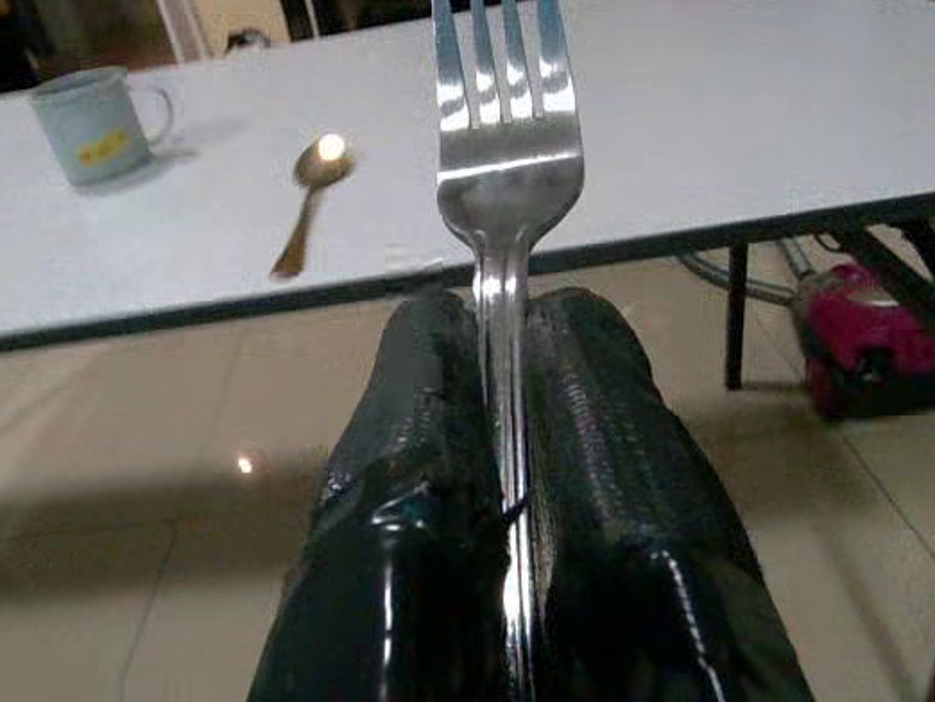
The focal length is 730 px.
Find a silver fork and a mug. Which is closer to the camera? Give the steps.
Silver fork: pixel (511, 172), depth ≈ 12.1 cm
Mug: pixel (86, 111), depth ≈ 61.3 cm
Compare the depths: 12.1 < 61.3
Closer to the camera: silver fork
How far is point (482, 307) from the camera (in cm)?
10.3
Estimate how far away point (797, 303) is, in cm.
128.8
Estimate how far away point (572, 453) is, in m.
0.065
